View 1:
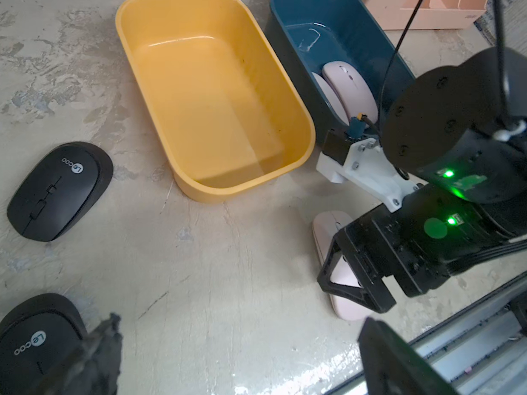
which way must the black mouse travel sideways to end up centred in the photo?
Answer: right
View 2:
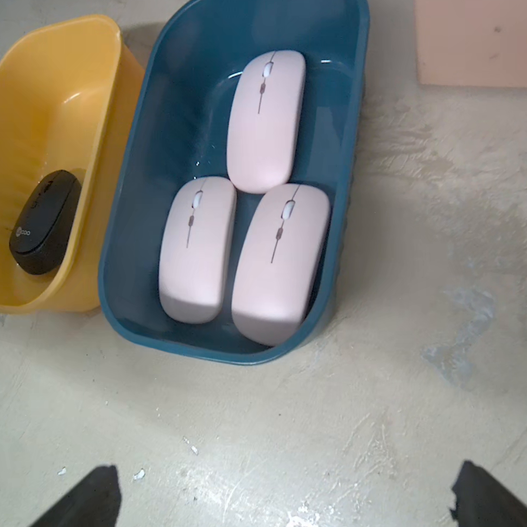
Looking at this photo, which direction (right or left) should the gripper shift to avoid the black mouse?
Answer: right
